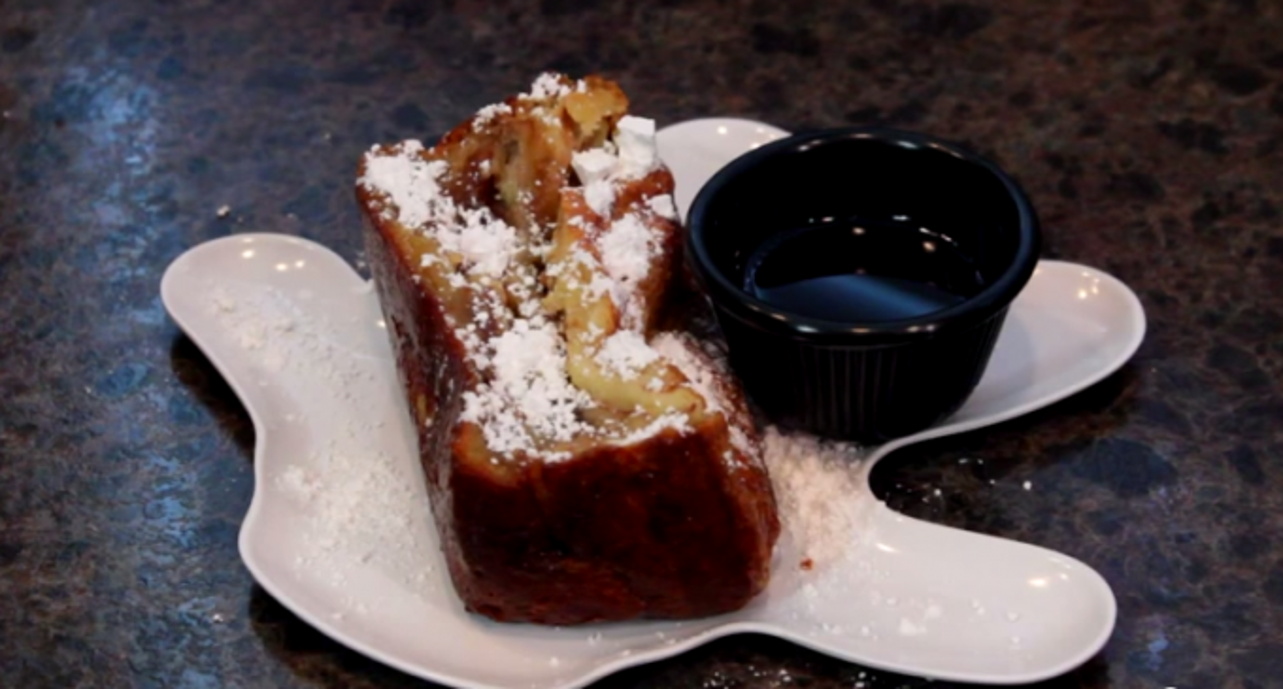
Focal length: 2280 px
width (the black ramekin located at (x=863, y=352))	68 mm
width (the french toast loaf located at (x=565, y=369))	60 mm
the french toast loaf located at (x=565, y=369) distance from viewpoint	437 mm
